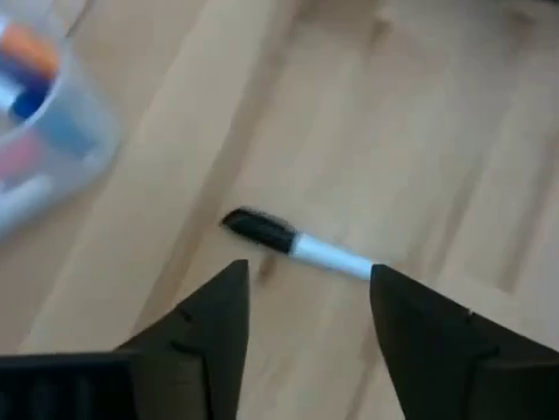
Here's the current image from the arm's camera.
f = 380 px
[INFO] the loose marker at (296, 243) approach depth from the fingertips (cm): 7.7
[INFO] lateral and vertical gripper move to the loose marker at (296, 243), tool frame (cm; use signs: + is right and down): -0.2, 2.3
